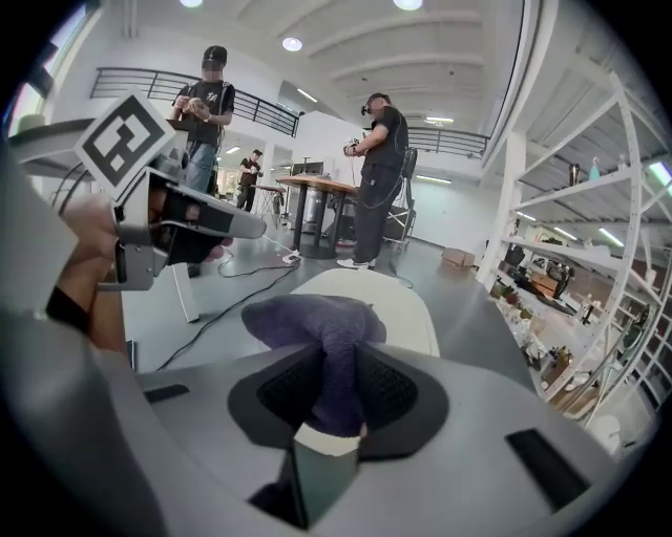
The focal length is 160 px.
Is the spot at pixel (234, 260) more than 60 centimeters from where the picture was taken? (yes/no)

yes

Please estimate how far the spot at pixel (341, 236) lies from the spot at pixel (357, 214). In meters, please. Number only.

0.994

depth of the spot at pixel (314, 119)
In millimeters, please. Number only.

3877

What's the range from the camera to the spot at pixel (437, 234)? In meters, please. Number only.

4.880

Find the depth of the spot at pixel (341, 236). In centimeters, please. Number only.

234.1

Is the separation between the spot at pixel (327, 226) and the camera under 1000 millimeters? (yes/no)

no

